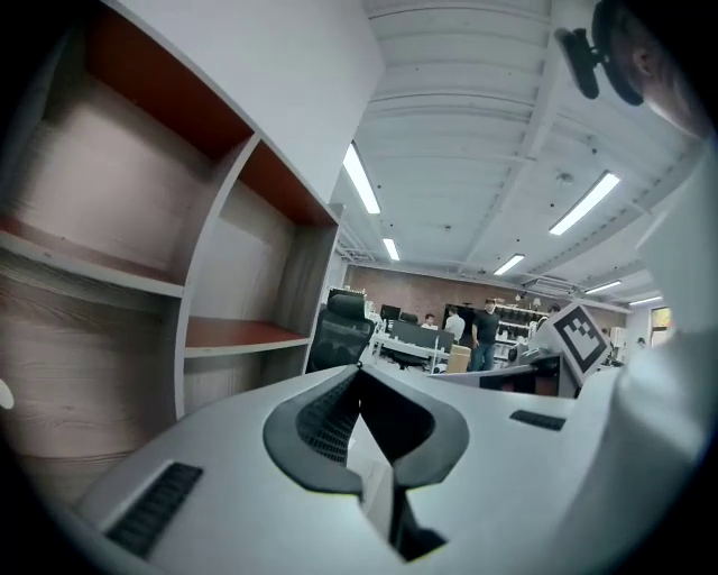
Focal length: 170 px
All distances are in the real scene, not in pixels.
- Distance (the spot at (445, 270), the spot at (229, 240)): 5134 mm
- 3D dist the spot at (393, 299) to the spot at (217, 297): 4960 mm
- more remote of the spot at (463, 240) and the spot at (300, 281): the spot at (463, 240)
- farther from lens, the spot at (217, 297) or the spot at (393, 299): the spot at (393, 299)
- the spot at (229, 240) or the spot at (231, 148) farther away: the spot at (229, 240)
